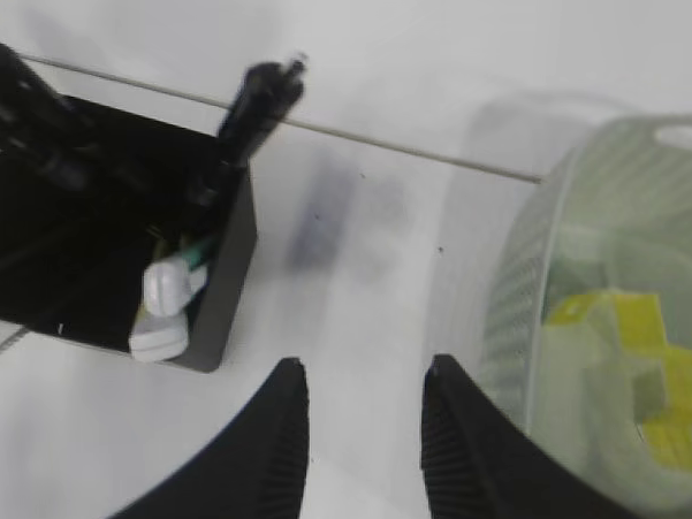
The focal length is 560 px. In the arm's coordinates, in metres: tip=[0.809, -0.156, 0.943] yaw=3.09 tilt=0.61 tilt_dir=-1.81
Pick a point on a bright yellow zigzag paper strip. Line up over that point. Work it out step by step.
Bright yellow zigzag paper strip: at (640, 322)
Where the gripper would land: (316, 360)
Offset right in the picture ≈ 0.153 m
Offset up in the picture ≈ 0.017 m
Picture right, in the arm's axes = (cos(yaw), sin(yaw)) = (cos(3.09), sin(3.09)) = (-0.999, 0.052)
Picture up, in the arm's axes = (-sin(yaw), cos(yaw)) = (-0.052, -0.999)
Move = offset right · picture right + offset up · picture up = 0.153 · (-0.999, 0.052) + 0.017 · (-0.052, -0.999) = (-0.154, -0.009) m
New position = tip + move = (0.809, -0.156) + (-0.154, -0.009) = (0.655, -0.165) m
Distance to move = √((-0.154)² + (-0.009)²) = 0.154 m
Lined up already (within 0.02 m)? 0.154 ≥ 0.02, so no
